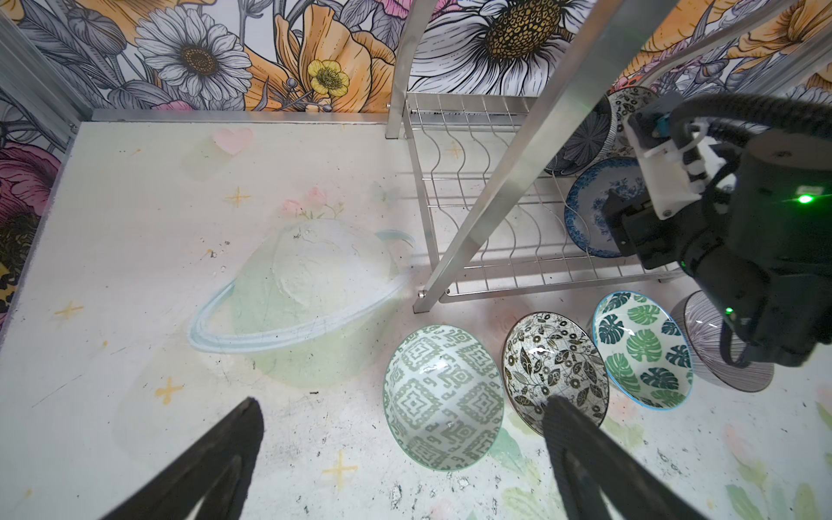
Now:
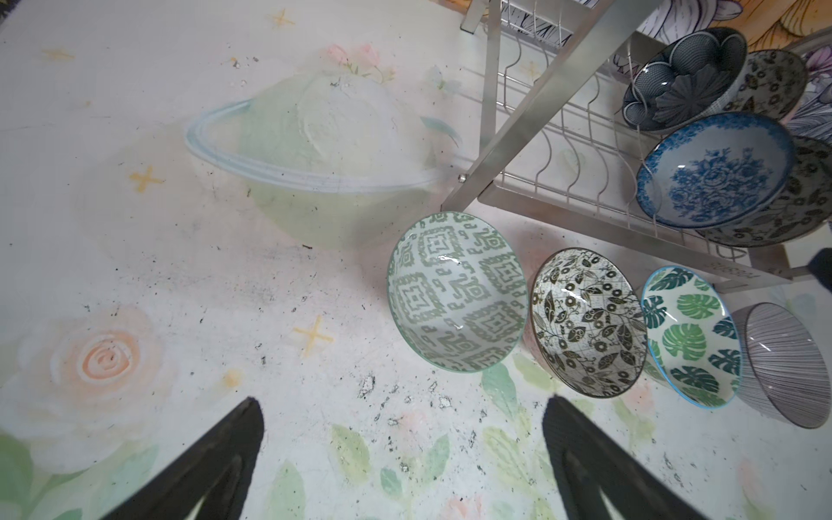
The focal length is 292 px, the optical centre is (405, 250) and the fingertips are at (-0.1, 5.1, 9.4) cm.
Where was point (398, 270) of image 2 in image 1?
[392, 389]
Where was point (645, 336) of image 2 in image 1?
[603, 367]
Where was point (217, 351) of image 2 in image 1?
[267, 517]
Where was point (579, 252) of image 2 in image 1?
[532, 316]
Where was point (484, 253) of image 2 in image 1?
[457, 345]
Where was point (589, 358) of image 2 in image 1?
[568, 397]
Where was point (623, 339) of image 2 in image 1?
[589, 373]
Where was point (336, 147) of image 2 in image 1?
[314, 292]
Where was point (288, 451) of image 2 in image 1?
out of view
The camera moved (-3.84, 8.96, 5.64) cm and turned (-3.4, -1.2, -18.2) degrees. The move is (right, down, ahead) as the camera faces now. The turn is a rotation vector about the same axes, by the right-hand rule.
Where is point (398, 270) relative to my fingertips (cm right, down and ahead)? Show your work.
Same point in image 1: (392, 389)
Lens distortion: small, but non-square pixels can throw off triangulation
Estimated depth: about 24.2 cm
Right of the camera = (x - centre x) * depth / focal length = (398 - 405) * 24.2 / 292 = -0.6 cm
Down from the camera = (y - centre y) * depth / focal length = (270 - 250) * 24.2 / 292 = 1.7 cm
From the fingertips = (right, down, depth) - fingertips = (-0.6, 1.7, 24.2) - (-0.1, 5.1, 9.4) = (-0.5, -3.4, 14.8) cm
Between the fingers? no
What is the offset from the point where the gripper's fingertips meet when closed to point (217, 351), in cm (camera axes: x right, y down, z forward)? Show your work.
Same point in image 1: (267, 517)
Lens distortion: small, but non-square pixels can throw off triangulation
Estimated depth: about 22.3 cm
Right of the camera: about -14.4 cm
Down from the camera: about 7.2 cm
From the fingertips = (right, down, depth) - fingertips = (-14.4, 7.2, 22.3) - (-0.1, 5.1, 9.4) = (-14.3, 2.1, 12.9) cm
Between the fingers? no
